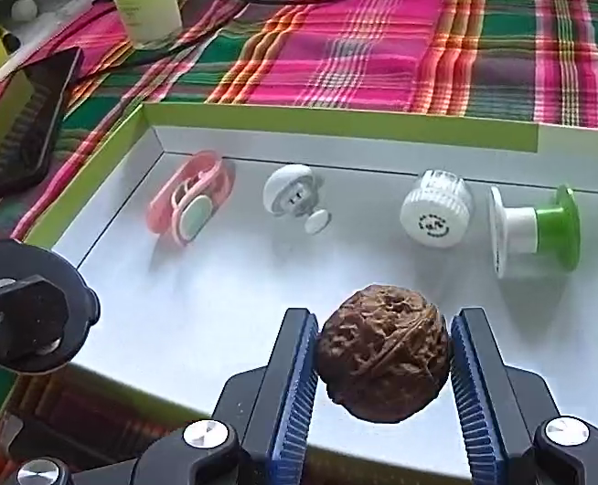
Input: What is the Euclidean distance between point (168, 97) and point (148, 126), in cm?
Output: 6.8 centimetres
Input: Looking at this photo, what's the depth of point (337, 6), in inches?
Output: 15.7 inches
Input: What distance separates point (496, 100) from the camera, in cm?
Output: 28.2 centimetres
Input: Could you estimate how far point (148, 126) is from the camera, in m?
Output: 0.299 metres
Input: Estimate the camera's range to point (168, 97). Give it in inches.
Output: 14.1 inches
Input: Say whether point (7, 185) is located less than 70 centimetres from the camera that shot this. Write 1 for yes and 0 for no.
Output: 1
